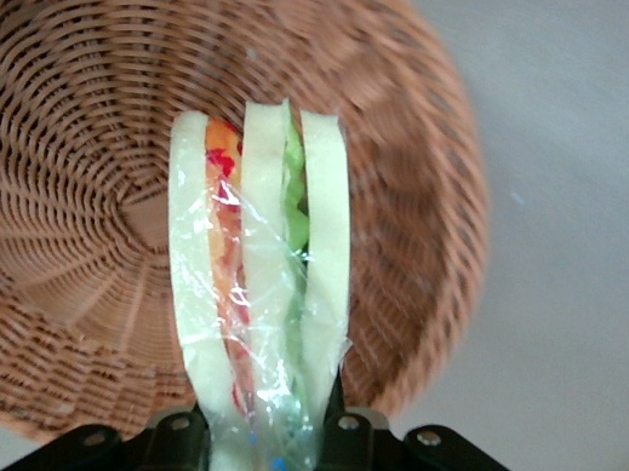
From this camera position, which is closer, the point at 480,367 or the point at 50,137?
the point at 50,137

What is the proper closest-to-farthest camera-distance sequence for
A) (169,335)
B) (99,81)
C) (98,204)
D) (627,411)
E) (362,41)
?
(362,41) < (99,81) < (98,204) < (169,335) < (627,411)

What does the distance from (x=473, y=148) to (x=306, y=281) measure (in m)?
0.084

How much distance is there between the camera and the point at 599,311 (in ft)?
0.869

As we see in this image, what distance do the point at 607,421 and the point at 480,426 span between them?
0.267 feet

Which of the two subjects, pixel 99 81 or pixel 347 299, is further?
pixel 99 81

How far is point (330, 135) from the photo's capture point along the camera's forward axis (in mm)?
135

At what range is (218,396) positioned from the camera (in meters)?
0.122

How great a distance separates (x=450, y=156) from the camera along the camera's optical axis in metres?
0.170

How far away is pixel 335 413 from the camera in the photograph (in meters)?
0.122

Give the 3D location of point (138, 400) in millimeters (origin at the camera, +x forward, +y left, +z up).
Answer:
(281, 105, -99)

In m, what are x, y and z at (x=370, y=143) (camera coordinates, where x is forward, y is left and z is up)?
(0.209, -0.025, 0.041)

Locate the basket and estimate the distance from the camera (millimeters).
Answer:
(57, 179), 229 millimeters

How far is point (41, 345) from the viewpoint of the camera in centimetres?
27.3

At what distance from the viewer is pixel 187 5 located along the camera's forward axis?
0.621 ft

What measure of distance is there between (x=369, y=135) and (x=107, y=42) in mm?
118

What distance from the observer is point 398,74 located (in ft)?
0.521

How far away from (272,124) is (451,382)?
227 millimetres
